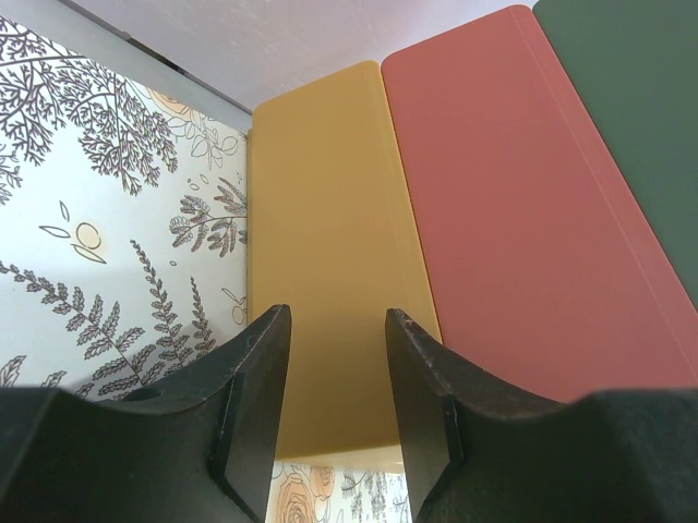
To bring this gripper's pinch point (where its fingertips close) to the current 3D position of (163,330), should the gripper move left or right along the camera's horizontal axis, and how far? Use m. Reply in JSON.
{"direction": "left", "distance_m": 0.053}

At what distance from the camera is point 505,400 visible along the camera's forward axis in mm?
70

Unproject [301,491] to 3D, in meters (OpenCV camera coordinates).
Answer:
(-0.017, 0.100, 0.187)

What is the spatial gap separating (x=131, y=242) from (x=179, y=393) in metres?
0.068

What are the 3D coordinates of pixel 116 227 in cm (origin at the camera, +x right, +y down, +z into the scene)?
(-6.5, -1.1, 12.2)

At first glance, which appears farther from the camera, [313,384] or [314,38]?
[314,38]

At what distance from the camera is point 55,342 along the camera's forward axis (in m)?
0.095

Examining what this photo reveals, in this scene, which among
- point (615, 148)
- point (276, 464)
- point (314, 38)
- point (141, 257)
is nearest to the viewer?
point (141, 257)

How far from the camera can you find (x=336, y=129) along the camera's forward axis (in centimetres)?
19.8

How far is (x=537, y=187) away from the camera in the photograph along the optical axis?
156 millimetres

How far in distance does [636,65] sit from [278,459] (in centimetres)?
19.9

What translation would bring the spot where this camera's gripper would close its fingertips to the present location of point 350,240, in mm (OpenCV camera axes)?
(5, -28, 25)

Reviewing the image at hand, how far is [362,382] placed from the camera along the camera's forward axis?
0.149 meters

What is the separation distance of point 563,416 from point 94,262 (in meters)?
0.113

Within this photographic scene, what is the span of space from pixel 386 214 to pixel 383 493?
224 millimetres

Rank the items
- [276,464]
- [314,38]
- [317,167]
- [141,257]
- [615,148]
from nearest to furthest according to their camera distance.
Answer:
[141,257], [615,148], [276,464], [317,167], [314,38]

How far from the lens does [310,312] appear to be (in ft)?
0.549

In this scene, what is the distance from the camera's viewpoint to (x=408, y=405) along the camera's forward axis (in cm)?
10.3

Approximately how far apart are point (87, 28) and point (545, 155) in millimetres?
174

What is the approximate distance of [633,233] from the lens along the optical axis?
0.136 m

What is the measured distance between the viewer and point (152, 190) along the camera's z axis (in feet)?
0.465

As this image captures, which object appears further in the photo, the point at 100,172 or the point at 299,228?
the point at 299,228

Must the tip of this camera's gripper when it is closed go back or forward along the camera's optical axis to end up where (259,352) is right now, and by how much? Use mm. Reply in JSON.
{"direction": "back", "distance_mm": 49}

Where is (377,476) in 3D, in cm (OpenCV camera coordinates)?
(2.6, 14.9, 30.1)

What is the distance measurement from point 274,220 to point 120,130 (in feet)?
0.243

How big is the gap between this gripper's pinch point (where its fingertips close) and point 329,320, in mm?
14

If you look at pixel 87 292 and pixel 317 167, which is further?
pixel 317 167
